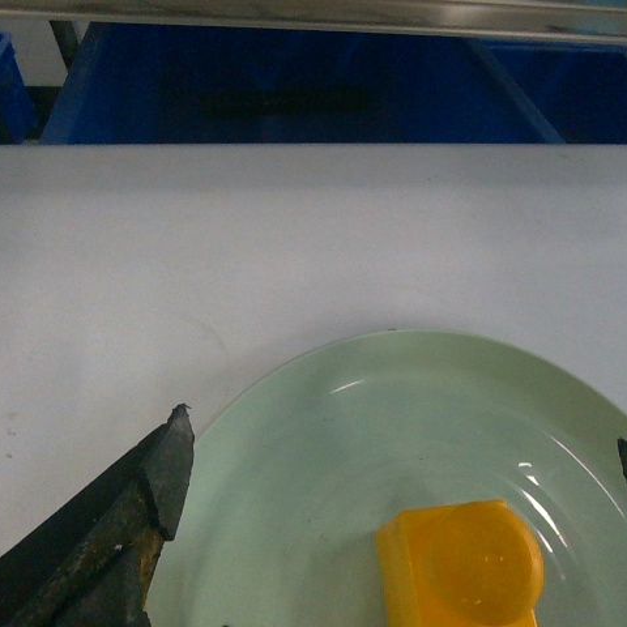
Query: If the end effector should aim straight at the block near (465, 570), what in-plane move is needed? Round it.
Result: 0.01 m right and 0.03 m down
